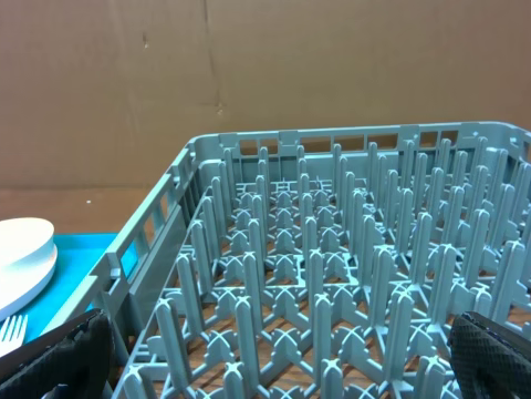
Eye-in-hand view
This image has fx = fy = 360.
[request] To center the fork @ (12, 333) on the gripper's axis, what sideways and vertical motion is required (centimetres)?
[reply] 24.9 cm left and 17.9 cm down
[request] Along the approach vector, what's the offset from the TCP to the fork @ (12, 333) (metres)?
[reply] 0.174 m
